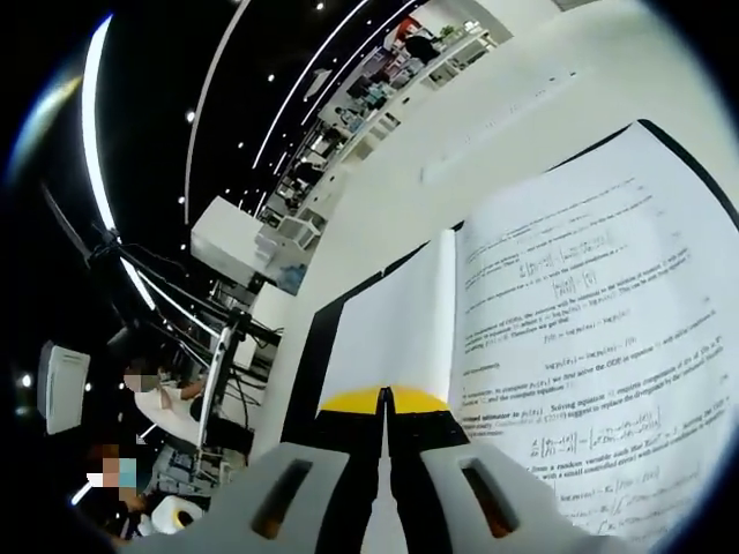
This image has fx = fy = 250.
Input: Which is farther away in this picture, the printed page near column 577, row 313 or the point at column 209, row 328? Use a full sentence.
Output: As for the printed page near column 577, row 313 and the point at column 209, row 328, the farther away is the point at column 209, row 328.
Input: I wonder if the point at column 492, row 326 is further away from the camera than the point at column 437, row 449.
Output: yep
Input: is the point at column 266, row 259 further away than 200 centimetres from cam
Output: yep
